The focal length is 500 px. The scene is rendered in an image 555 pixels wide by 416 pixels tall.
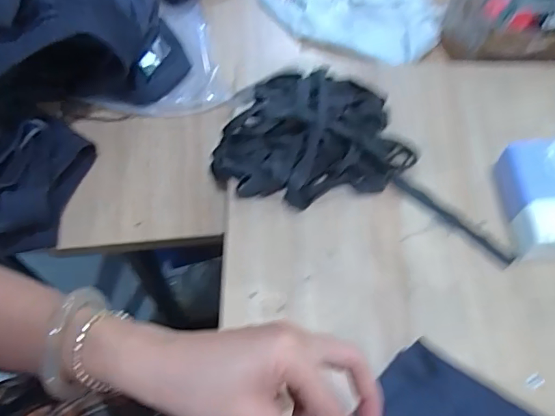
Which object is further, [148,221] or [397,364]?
[148,221]

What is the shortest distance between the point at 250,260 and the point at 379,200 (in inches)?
6.21

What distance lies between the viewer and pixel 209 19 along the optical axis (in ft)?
2.50

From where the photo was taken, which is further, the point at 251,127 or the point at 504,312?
the point at 251,127

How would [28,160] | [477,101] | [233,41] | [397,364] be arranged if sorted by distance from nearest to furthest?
[397,364], [28,160], [477,101], [233,41]

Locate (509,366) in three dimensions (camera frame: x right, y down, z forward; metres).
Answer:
(0.224, 0.153, 0.478)

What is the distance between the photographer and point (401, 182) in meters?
0.58

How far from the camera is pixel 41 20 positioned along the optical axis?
0.51m

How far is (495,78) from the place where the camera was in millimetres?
636

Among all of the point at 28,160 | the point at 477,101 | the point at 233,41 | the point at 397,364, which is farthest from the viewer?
the point at 233,41

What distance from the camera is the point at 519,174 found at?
52.4cm

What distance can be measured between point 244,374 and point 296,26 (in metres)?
0.59

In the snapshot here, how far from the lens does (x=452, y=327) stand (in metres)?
0.49

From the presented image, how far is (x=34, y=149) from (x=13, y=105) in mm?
66

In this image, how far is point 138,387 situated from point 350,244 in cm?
30.5

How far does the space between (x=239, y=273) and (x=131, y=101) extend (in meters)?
0.30

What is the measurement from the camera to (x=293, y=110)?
552mm

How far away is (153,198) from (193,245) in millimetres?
78

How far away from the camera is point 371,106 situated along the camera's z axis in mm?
564

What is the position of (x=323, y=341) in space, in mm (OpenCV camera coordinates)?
(28, 83, 307)

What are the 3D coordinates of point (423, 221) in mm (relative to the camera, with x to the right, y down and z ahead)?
(160, 15, 544)

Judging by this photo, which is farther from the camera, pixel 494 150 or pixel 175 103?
pixel 175 103

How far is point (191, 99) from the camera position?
0.67m
